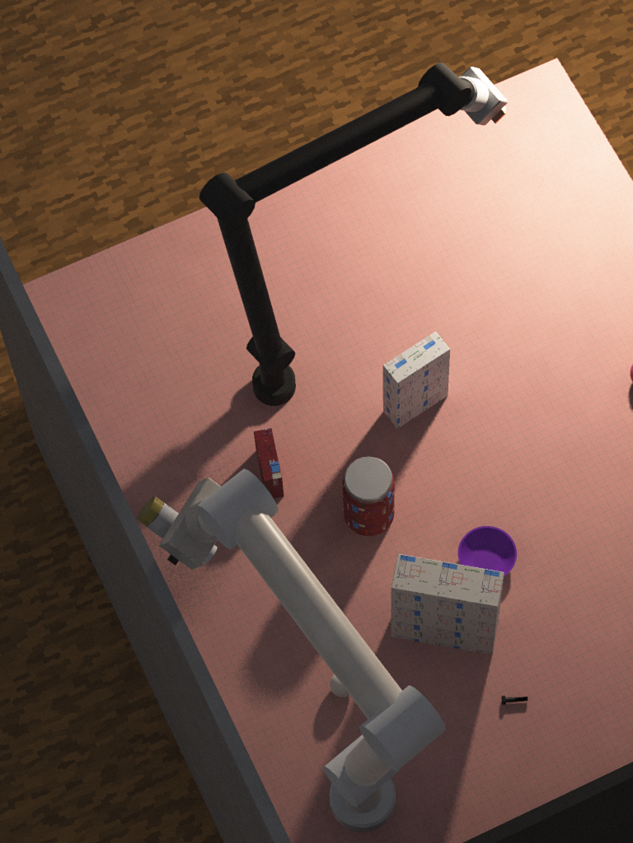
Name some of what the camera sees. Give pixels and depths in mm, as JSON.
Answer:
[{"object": "box", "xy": [415, 379], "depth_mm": 3802}]

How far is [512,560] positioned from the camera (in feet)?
12.476

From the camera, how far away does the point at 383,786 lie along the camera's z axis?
364.0cm

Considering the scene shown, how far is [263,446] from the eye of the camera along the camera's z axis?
3.832m

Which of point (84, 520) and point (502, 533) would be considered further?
point (84, 520)

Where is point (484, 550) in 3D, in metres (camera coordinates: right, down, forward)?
(0.261, 0.201, 3.826)

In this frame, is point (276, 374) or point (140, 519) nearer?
point (140, 519)

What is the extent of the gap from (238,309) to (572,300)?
0.545m

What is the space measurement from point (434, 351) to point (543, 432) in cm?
25.1

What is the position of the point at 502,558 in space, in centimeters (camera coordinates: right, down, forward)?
(28.9, 21.3, 381.9)

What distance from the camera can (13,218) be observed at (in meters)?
4.795

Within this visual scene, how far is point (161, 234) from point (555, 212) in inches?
25.82

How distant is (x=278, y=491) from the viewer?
3855 mm

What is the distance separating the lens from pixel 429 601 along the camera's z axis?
141.78 inches

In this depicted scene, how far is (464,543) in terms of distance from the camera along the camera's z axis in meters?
3.816

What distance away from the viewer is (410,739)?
3.091 metres

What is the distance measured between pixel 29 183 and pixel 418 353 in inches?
51.78

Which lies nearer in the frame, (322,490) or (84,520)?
(322,490)
